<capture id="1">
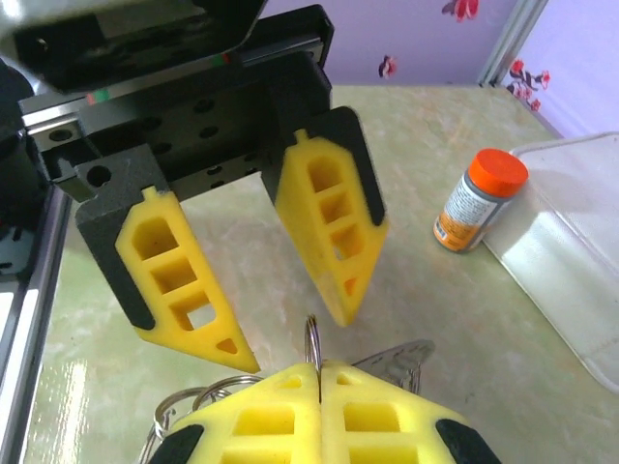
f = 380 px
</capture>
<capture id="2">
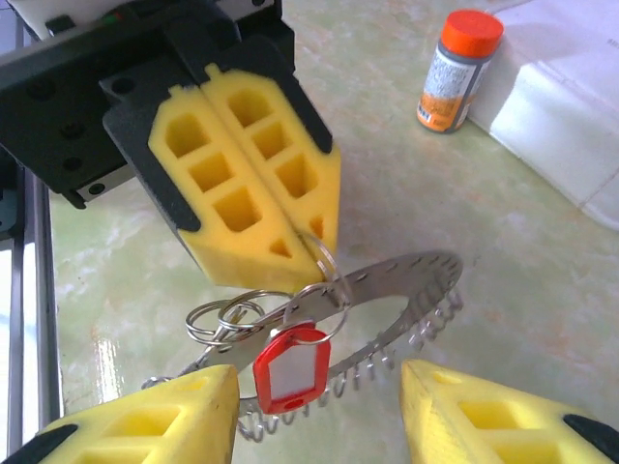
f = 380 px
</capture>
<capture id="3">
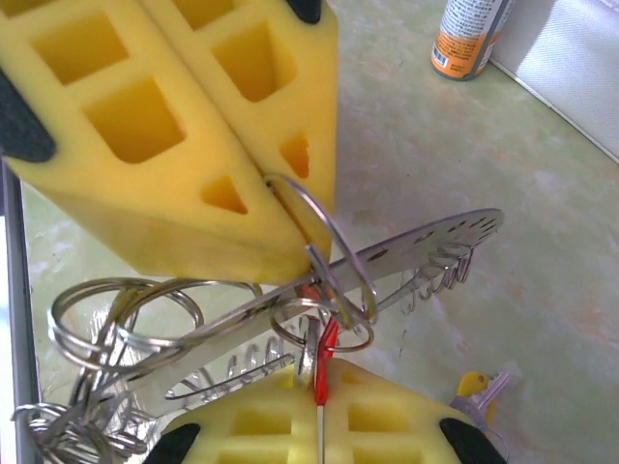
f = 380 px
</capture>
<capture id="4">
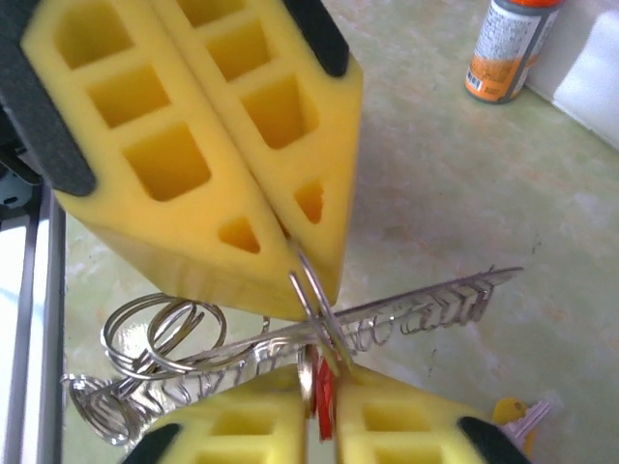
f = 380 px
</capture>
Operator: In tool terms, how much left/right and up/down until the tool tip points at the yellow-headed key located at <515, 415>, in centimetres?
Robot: The move is 11.4 cm to the right and 11.2 cm down.
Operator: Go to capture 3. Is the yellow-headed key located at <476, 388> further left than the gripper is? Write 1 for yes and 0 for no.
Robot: 0
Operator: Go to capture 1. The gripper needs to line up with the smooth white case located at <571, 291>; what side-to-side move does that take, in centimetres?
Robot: Approximately 23.9 cm to the right.
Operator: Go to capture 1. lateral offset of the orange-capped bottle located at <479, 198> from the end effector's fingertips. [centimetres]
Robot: About 15.9 cm to the right, I think.
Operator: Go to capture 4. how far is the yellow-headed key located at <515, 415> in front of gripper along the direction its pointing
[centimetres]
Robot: Roughly 8.1 cm.
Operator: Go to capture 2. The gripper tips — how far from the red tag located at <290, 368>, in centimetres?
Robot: Distance is 1.7 cm.
